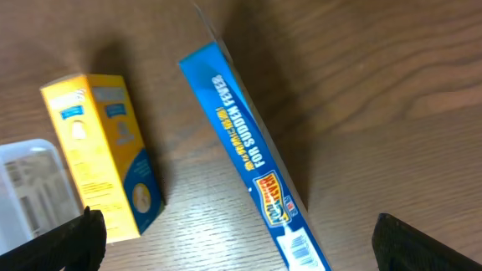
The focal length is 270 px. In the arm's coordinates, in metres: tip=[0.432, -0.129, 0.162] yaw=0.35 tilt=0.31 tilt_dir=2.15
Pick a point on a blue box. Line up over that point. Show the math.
Blue box: pixel (217, 88)
Spot straight below the gripper: (247, 177)
Gap right in the picture ≈ -0.018 m
Gap up in the picture ≈ 0.053 m
Picture right, in the arm's axes = (cos(yaw), sin(yaw)) = (cos(0.35), sin(0.35)) = (0.939, 0.343)
Picture up, in the arm's axes = (-sin(yaw), cos(yaw)) = (-0.343, 0.939)
Move = gap right × picture right + gap up × picture up = -0.018 × (0.939, 0.343) + 0.053 × (-0.343, 0.939) = (-0.035, 0.044) m
Goal = tip + move = (0.432, -0.129) + (-0.035, 0.044) = (0.397, -0.085) m
Distance to move = √((-0.035)² + 0.044²) = 0.056 m
Lined up before moving (within 0.02 m)? 0.056 ≥ 0.02, so no
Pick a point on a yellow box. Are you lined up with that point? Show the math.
Yellow box: pixel (85, 98)
Spot straight below the gripper: (247, 177)
Gap right in the picture ≈ -0.132 m
Gap up in the picture ≈ 0.047 m
Picture right, in the arm's axes = (cos(yaw), sin(yaw)) = (cos(0.35), sin(0.35)) = (0.939, 0.343)
Picture up, in the arm's axes = (-sin(yaw), cos(yaw)) = (-0.343, 0.939)
Move = gap right × picture right + gap up × picture up = -0.132 × (0.939, 0.343) + 0.047 × (-0.343, 0.939) = (-0.140, -0.001) m
Goal = tip + move = (0.432, -0.129) + (-0.140, -0.001) = (0.292, -0.130) m
Distance to move = √((-0.140)² + (-0.001)²) = 0.140 m
Lined up (within 0.02 m)? 0.140 ≥ 0.02, so no
